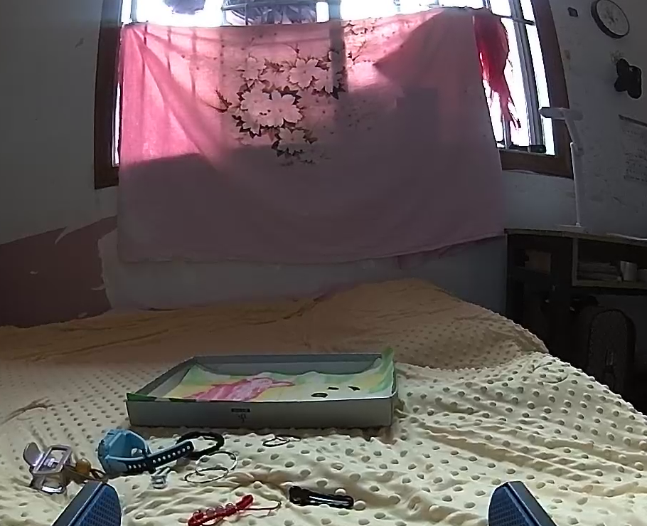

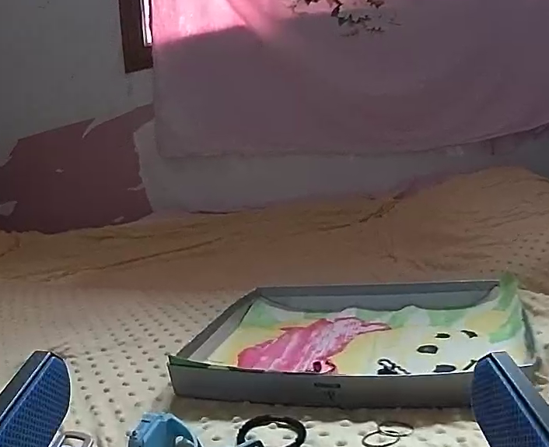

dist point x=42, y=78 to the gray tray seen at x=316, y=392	1.5 m
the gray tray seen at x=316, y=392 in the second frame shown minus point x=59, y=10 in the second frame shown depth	-1.0 m
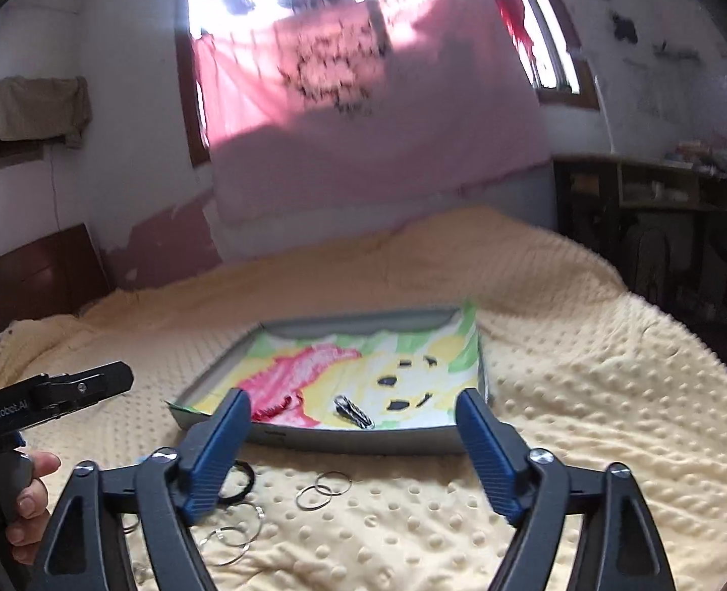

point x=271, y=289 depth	0.9 m
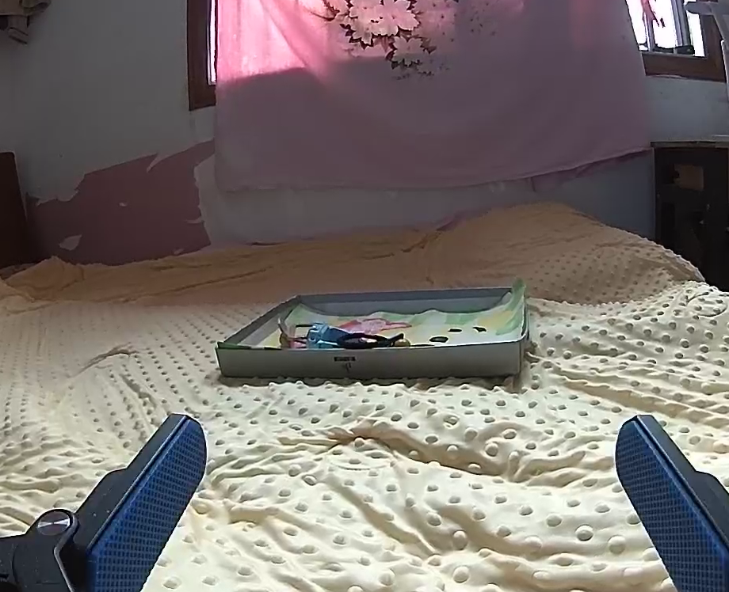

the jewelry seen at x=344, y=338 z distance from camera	0.5 m
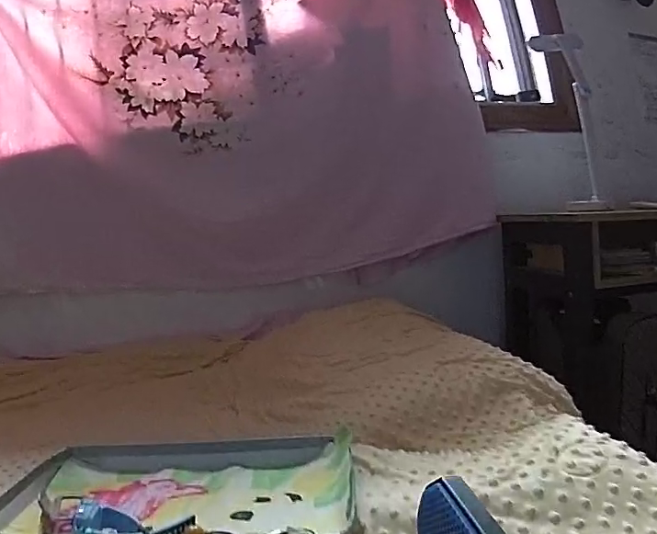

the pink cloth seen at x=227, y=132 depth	1.3 m
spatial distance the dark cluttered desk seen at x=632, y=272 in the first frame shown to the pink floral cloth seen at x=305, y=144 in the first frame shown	1.2 m
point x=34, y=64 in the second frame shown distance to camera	1.5 m
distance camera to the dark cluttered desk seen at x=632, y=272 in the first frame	1.2 m
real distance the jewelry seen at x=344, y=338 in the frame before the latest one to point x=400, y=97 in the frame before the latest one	1.0 m
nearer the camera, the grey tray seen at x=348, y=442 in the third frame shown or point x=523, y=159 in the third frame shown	The grey tray seen at x=348, y=442 in the third frame shown
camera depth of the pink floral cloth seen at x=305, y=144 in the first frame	1.5 m
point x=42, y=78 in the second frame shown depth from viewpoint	1.5 m
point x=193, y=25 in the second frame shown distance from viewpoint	1.3 m
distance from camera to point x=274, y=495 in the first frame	0.3 m
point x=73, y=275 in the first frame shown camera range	1.5 m
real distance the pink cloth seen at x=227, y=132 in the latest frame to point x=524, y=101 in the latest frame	0.8 m
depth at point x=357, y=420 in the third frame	0.3 m
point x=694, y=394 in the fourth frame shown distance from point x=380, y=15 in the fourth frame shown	1.4 m
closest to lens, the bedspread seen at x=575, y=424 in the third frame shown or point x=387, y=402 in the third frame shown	The bedspread seen at x=575, y=424 in the third frame shown
